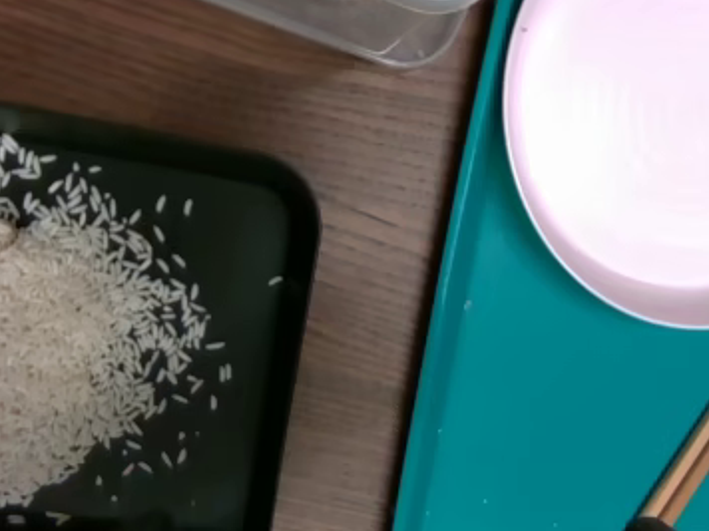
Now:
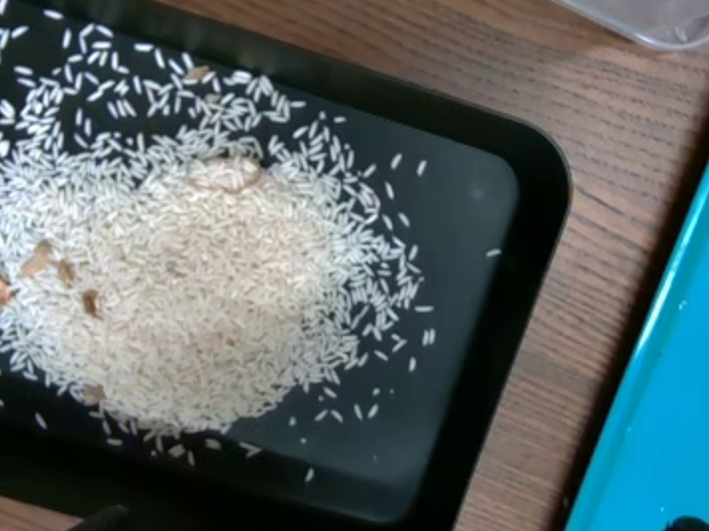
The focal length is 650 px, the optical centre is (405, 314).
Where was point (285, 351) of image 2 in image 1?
[78, 410]
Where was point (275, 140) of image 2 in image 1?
[30, 197]
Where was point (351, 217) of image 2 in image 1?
[124, 266]
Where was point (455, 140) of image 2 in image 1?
[216, 176]
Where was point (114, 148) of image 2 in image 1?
out of view
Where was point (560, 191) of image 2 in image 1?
[312, 215]
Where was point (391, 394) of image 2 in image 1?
[197, 436]
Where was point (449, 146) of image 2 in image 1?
[211, 182]
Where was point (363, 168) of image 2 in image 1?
[128, 214]
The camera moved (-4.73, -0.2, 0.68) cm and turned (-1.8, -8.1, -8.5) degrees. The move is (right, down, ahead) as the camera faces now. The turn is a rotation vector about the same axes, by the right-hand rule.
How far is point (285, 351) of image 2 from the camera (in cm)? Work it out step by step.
Same point in image 1: (78, 410)
Lens distortion: small
Corrected for the turn = (78, 410) rotated by (1.8, 8.1, 8.5) degrees = (178, 345)
Parallax in x = 178 - 285 = -107 px
Pixels from centre = 178 - 405 = -227 px
Depth = (focal length · move right - pixels from centre · move ahead) / parallax = (650 · (-4.73) - (-227) · 0.68) / (-107) = (-3074.5 - (-154.36)) / (-107) = -2920.14 / (-107) = 27.3 cm
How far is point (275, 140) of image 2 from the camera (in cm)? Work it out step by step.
Same point in image 1: (30, 197)
Lens distortion: small
Corrected for the turn = (30, 197) rotated by (1.8, 8.1, 8.5) degrees = (163, 140)
Parallax in x = 163 - 275 = -112 px
Pixels from centre = 163 - 405 = -242 px
Depth = (focal length · move right - pixels from centre · move ahead) / parallax = (650 · (-4.73) - (-242) · 0.68) / (-112) = (-3074.5 - (-164.56)) / (-112) = -2909.94 / (-112) = 26.0 cm
